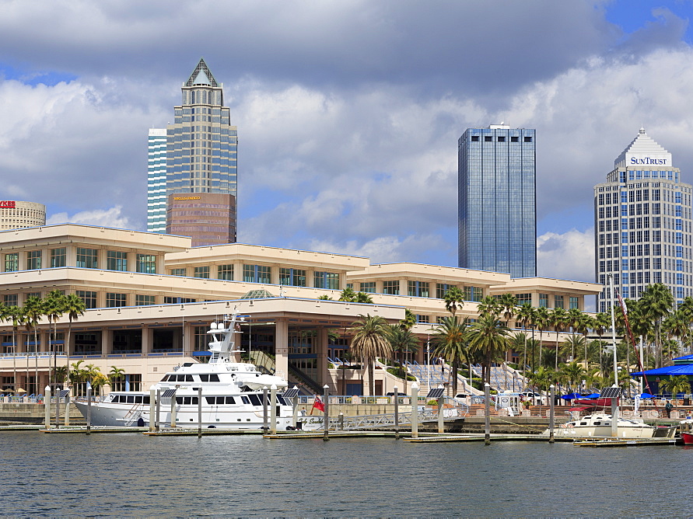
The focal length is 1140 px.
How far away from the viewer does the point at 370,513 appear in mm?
53048

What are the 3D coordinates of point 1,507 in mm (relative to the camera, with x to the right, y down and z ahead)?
(-16385, 11820, 54058)

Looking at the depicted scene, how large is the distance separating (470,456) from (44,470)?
95.0 ft

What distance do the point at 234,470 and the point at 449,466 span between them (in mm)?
13788

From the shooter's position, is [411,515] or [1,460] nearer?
[411,515]

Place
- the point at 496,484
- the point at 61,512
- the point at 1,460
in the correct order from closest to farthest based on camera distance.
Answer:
the point at 61,512, the point at 496,484, the point at 1,460

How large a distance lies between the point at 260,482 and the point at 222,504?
859 cm

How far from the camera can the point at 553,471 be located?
6928 cm

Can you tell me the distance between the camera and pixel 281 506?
55278 mm

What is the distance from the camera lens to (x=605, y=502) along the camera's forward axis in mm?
56813

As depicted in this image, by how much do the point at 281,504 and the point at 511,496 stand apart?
1207 centimetres

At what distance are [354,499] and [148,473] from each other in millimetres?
16133

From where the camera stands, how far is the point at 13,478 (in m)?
65.6

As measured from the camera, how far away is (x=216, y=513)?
52900mm

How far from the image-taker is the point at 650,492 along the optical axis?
60.2 m

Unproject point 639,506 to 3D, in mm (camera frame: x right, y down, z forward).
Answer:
(14279, 12030, 55736)

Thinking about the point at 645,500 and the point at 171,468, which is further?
the point at 171,468

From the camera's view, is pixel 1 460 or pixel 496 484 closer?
pixel 496 484

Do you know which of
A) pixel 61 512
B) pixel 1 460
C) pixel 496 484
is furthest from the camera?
pixel 1 460

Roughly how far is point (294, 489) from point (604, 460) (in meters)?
25.7

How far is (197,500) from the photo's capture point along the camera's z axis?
57.0m

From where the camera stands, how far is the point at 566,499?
5776cm

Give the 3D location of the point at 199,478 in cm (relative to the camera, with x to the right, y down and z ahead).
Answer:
(-845, 1263, 6547)
